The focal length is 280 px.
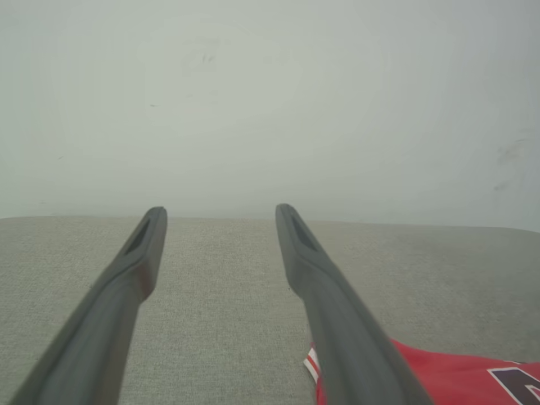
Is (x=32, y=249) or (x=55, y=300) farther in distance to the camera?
(x=32, y=249)

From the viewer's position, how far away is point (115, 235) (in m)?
0.385

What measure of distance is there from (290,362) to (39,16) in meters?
0.664

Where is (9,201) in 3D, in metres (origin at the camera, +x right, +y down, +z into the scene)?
(-0.605, -0.002, 0.559)

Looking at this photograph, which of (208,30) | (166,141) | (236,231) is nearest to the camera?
(236,231)

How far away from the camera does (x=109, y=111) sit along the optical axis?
513 mm

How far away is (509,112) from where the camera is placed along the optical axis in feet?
2.183

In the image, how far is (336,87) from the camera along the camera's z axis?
57.2 centimetres

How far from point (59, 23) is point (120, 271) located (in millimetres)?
603

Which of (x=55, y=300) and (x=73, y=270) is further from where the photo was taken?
(x=73, y=270)

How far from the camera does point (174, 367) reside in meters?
0.225

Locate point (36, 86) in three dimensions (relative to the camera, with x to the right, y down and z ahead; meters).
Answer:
(-0.453, -0.226, 0.469)

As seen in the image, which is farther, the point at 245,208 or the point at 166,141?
the point at 245,208

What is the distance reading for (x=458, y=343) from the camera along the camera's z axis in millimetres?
289

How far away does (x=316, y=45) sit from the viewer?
530 mm

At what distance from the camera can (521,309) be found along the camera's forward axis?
348 mm

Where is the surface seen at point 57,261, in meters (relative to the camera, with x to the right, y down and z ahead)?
(-0.266, 0.076, 0.315)

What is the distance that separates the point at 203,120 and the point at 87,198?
0.326m

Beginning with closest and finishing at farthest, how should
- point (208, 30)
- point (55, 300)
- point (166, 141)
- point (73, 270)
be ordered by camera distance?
point (55, 300), point (73, 270), point (208, 30), point (166, 141)

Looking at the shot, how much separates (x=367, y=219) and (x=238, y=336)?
0.549m

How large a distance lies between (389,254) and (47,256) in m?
0.468

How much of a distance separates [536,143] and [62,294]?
1003 mm

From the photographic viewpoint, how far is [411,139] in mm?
653
